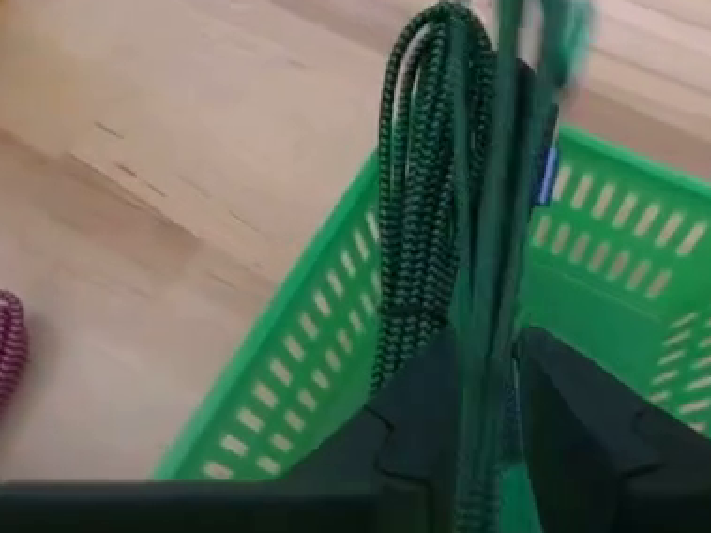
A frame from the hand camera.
Operator: Quick check: is the end effector to the right of the green basket at pixel (657, 258)? Reply YES or NO.
Robot: NO
Operator: Would the gripper fingertips overshoot the green basket at pixel (657, 258) given a forward move of 0.2 m? Reply YES or NO.
Robot: YES
